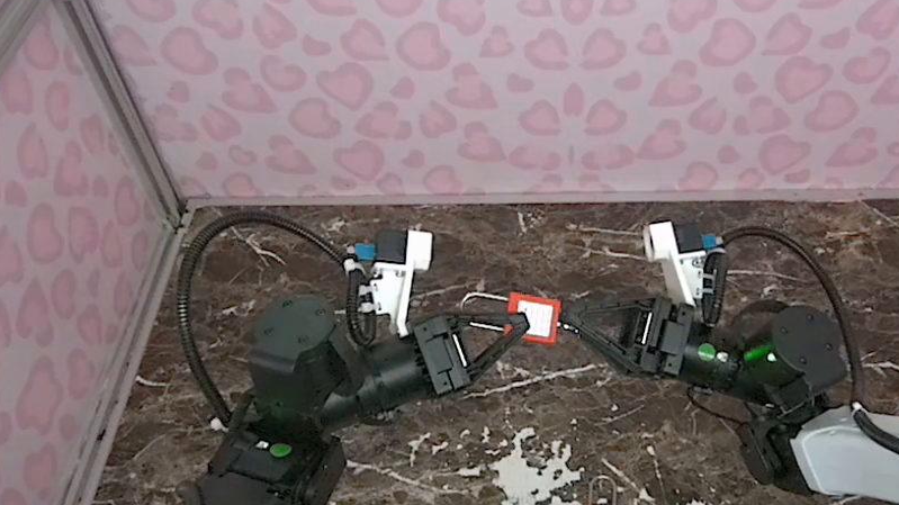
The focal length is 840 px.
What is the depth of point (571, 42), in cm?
107.4
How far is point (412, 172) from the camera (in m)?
1.23
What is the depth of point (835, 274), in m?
1.14
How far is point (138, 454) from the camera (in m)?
0.98
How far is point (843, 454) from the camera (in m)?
0.65
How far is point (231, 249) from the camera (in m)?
1.18
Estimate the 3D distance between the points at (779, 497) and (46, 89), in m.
0.96
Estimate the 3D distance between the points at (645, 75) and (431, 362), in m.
0.61
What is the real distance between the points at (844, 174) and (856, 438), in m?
0.70
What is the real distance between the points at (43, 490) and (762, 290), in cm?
91.2
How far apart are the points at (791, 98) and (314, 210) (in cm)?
68.9
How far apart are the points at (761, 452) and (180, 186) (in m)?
0.93
